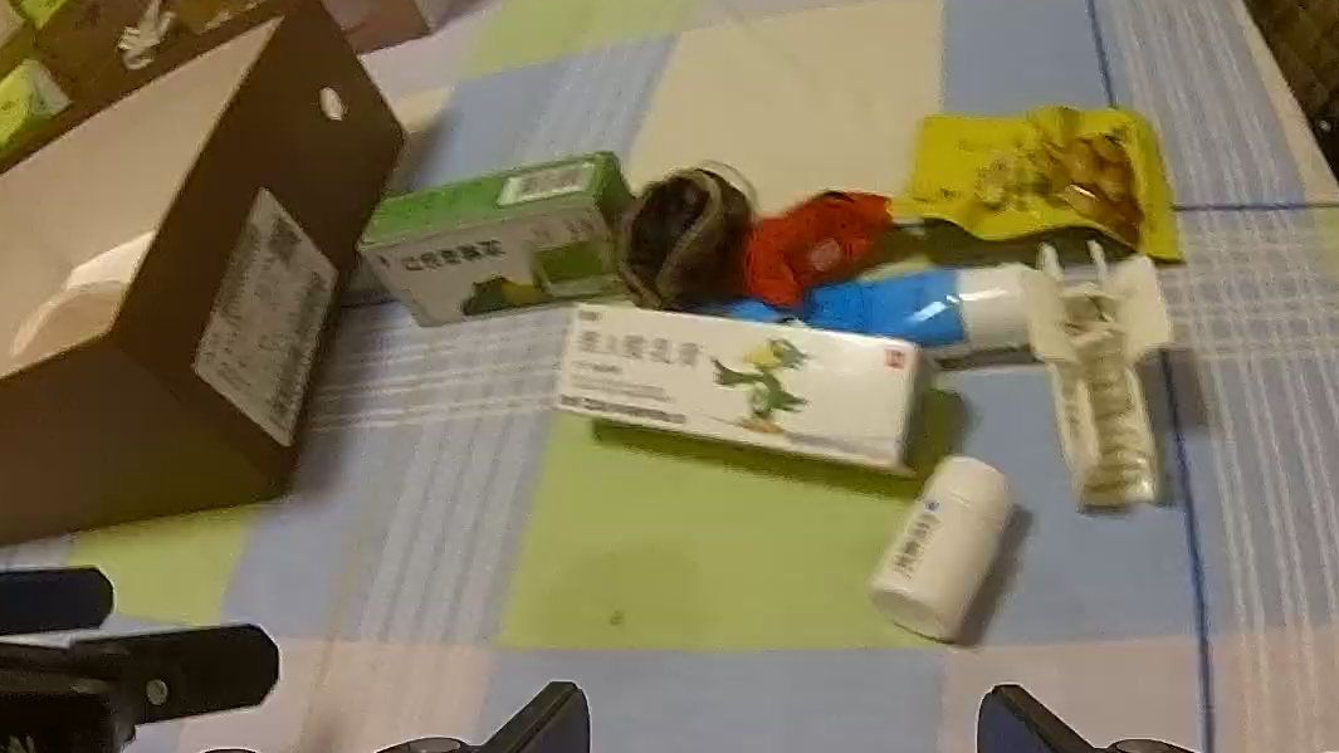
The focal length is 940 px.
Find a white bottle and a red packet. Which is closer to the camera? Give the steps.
White bottle: at (942, 546), depth: about 24.5 cm
Red packet: at (816, 244), depth: about 32.7 cm
Comparison: 24.5 < 32.7
Closer: white bottle
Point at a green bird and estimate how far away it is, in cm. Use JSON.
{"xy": [760, 384], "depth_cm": 28.6}
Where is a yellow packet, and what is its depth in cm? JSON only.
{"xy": [1049, 181], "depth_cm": 32.2}
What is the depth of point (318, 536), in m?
0.342
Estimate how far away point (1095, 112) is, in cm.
33.7
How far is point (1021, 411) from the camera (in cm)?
29.4
